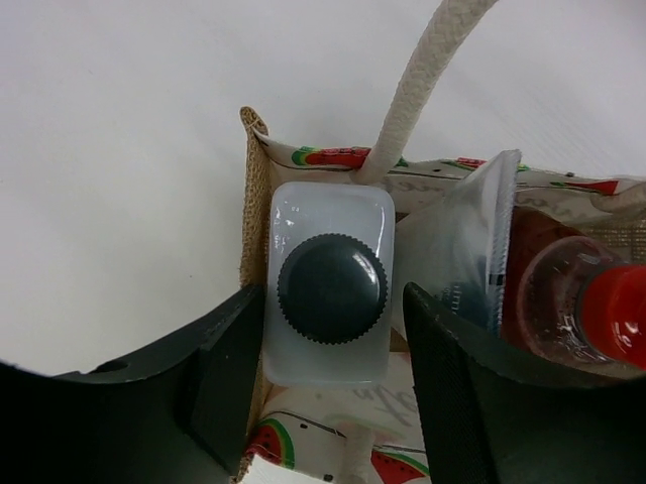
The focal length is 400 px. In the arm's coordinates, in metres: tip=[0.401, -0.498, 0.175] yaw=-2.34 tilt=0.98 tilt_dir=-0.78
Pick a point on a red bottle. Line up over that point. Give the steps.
Red bottle: at (575, 297)
Going straight down, the gripper lands at: (330, 293)
Offset right in the image ~ 0.081 m
Offset up in the image ~ -0.002 m
Image right, in the arm's axes = (cos(yaw), sin(yaw)) = (cos(-2.34), sin(-2.34)) = (-0.696, -0.718)
Image up, in the arm's axes = (-sin(yaw), cos(yaw)) = (0.718, -0.696)
Move = offset right * image right + offset up * image up = 0.081 * (-0.696, -0.718) + (-0.002) * (0.718, -0.696) = (-0.058, -0.057) m
New position = tip + move = (0.401, -0.498) + (-0.058, -0.057) = (0.343, -0.555) m
Length of the move = sqrt((-0.058)**2 + (-0.057)**2) = 0.081 m
Lined up before the move (within 0.02 m)? 0.081 >= 0.02, so no
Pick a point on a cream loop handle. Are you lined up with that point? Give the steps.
Cream loop handle: at (456, 17)
Going straight down, the gripper lands at: (330, 293)
Offset right in the image ~ 0.028 m
Offset up in the image ~ 0.062 m
Image right, in the arm's axes = (cos(yaw), sin(yaw)) = (cos(-2.34), sin(-2.34)) = (-0.696, -0.718)
Image up, in the arm's axes = (-sin(yaw), cos(yaw)) = (0.718, -0.696)
Move = offset right * image right + offset up * image up = 0.028 * (-0.696, -0.718) + 0.062 * (0.718, -0.696) = (0.025, -0.063) m
New position = tip + move = (0.401, -0.498) + (0.025, -0.063) = (0.426, -0.561) m
Length of the move = sqrt(0.025**2 + (-0.063)**2) = 0.068 m
Lined up (within 0.02 m)? 0.068 >= 0.02, so no
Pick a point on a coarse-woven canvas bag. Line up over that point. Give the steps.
Coarse-woven canvas bag: at (313, 431)
Going straight down, the gripper lands at: (330, 293)
Offset right in the image ~ -0.007 m
Offset up in the image ~ -0.059 m
Image right, in the arm's axes = (cos(yaw), sin(yaw)) = (cos(-2.34), sin(-2.34)) = (-0.696, -0.718)
Image up, in the arm's axes = (-sin(yaw), cos(yaw)) = (0.718, -0.696)
Move = offset right * image right + offset up * image up = -0.007 * (-0.696, -0.718) + (-0.059) * (0.718, -0.696) = (-0.037, 0.046) m
New position = tip + move = (0.401, -0.498) + (-0.037, 0.046) = (0.364, -0.452) m
Length of the move = sqrt((-0.037)**2 + 0.046**2) = 0.059 m
Lined up before the move (within 0.02 m)? 0.059 >= 0.02, so no
